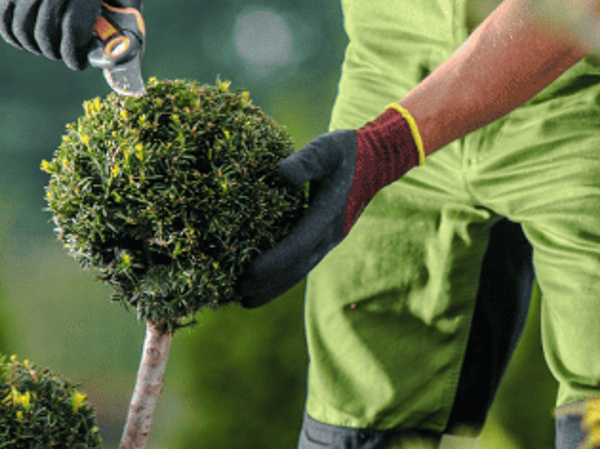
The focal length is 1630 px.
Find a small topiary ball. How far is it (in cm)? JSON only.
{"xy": [172, 195], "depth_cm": 148.7}
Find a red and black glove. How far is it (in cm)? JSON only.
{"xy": [332, 198], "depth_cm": 158.2}
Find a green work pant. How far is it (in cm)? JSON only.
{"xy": [467, 196], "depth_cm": 180.9}
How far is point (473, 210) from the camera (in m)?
1.82
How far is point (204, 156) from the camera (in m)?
1.50
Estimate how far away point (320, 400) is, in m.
1.92
